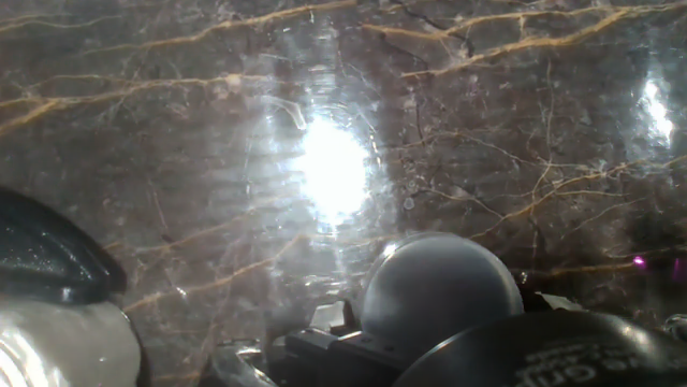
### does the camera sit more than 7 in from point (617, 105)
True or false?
True.

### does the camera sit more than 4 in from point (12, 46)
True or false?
True.

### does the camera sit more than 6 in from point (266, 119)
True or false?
True.

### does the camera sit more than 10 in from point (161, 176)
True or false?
False.

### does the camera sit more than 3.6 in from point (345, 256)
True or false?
True.

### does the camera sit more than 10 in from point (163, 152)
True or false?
False.

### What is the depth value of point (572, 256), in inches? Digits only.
8.2

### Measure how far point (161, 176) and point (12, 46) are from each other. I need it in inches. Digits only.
3.6

